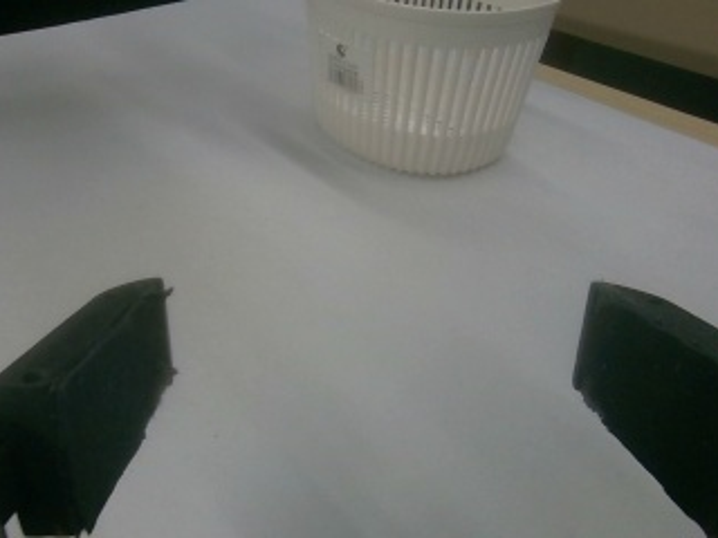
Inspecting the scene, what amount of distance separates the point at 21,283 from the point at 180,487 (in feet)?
0.457

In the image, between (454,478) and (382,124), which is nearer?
(454,478)

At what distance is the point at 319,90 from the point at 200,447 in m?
0.240

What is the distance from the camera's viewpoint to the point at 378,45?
0.882 feet

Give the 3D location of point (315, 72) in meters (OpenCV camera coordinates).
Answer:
(-0.029, -0.130, 0.322)

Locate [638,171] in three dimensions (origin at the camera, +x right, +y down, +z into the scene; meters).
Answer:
(0.190, -0.067, 0.344)

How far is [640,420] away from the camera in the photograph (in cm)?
8.1

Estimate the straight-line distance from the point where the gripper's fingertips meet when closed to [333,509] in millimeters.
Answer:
96

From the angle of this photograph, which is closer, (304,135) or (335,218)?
(335,218)

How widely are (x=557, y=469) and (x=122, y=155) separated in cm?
30.5

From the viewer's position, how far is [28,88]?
0.372 m

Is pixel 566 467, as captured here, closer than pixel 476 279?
Yes

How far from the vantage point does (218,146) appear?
330 mm

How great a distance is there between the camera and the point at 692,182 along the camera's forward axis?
0.338m

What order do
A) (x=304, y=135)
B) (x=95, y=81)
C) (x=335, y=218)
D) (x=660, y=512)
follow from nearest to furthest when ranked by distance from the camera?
1. (x=660, y=512)
2. (x=335, y=218)
3. (x=304, y=135)
4. (x=95, y=81)

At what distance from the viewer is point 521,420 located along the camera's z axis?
200 mm

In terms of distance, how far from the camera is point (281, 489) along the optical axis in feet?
0.563

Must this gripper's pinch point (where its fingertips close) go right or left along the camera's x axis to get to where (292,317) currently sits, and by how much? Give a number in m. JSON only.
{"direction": "left", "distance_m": 0.033}

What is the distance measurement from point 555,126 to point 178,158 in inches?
11.02

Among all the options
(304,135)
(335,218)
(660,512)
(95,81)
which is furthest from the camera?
(95,81)

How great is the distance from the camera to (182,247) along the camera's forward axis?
257 mm

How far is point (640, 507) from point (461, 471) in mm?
63

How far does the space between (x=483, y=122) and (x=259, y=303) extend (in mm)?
176

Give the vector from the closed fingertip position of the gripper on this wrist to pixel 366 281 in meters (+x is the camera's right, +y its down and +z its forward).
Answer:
(0.002, 0.000, 0.137)

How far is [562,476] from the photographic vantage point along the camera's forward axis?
0.607 ft

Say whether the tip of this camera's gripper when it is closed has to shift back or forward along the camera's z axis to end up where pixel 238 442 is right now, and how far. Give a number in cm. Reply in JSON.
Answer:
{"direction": "forward", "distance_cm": 7.0}

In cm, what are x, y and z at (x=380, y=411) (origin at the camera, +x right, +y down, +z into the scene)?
(0.8, 5.7, 19.8)
